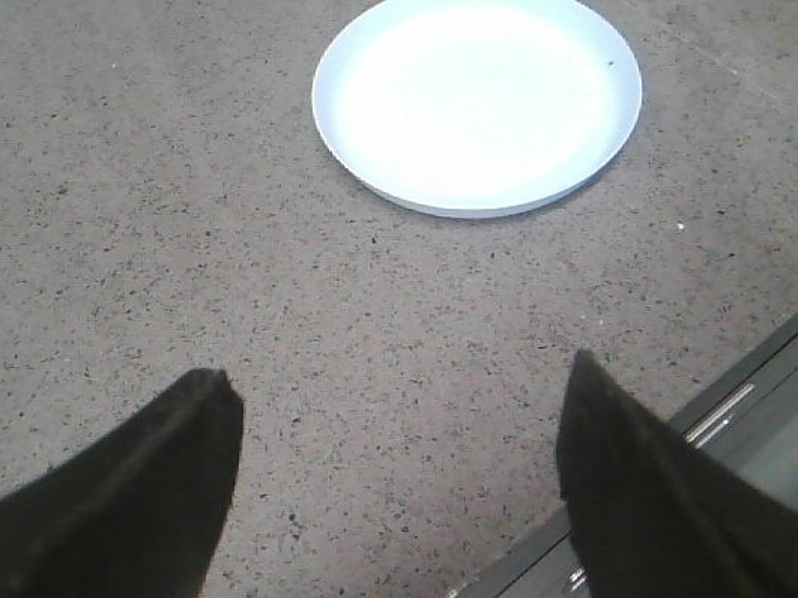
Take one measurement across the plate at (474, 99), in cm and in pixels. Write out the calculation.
Physical size ≈ 18.2 cm
Edges: (313, 99), (640, 99)
Size in the image = 640 - 313 = 327 px
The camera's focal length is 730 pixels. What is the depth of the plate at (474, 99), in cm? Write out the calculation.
Depth = focal length × physical size / size in the image = 730 × 18.2 / 327 = 40.6 cm
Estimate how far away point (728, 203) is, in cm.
37.9
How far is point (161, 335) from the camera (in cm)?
36.0
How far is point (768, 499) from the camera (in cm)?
8.0
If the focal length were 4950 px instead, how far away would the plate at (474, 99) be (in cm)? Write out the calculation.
Depth = focal length × physical size / size in the image = 4950 × 18.2 / 327 = 275.5 cm
